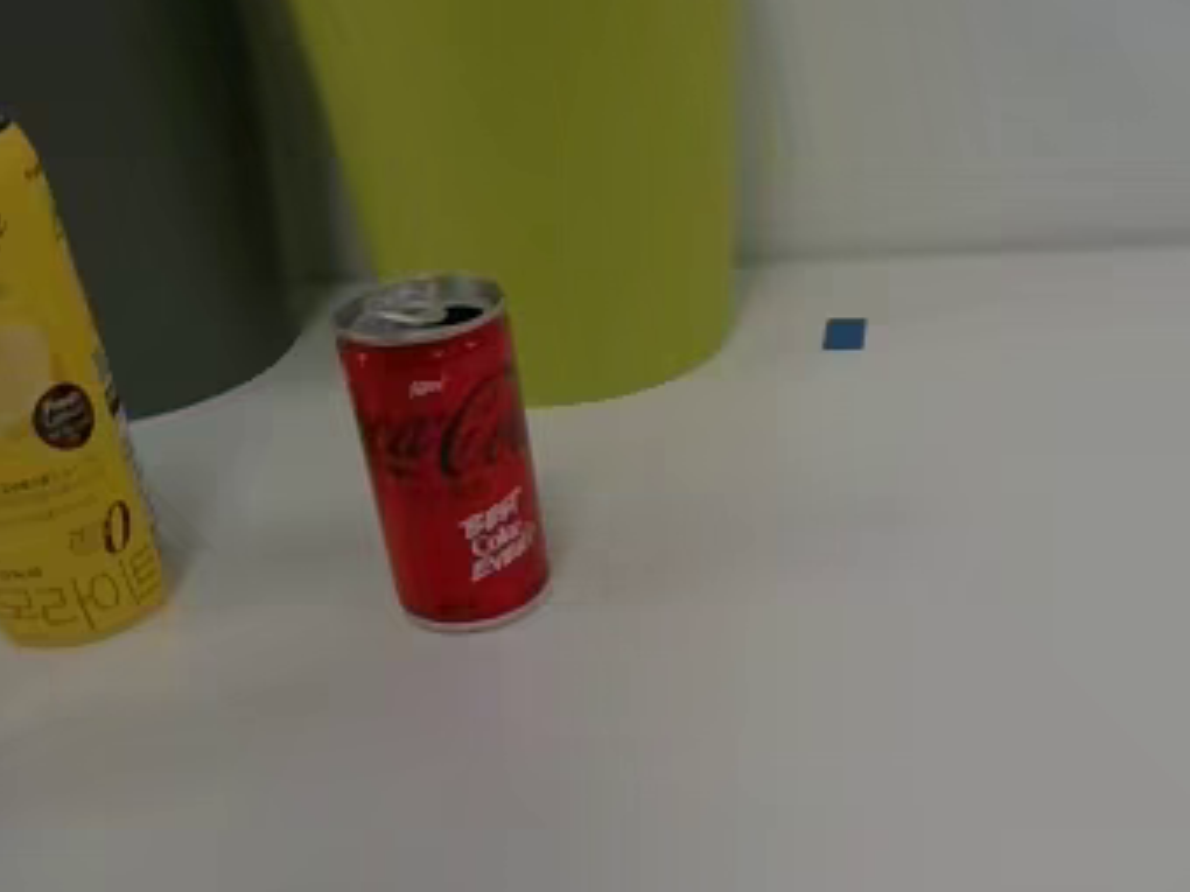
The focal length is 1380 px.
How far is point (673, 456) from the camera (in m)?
0.543
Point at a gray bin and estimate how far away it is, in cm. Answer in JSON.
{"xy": [61, 120], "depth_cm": 53.3}
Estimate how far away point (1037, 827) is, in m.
0.353
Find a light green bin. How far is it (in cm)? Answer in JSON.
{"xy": [512, 85], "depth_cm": 51.5}
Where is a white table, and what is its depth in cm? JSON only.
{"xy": [936, 816], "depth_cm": 36.0}
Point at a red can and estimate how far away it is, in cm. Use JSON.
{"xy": [453, 456], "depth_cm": 41.5}
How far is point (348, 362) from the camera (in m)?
0.409
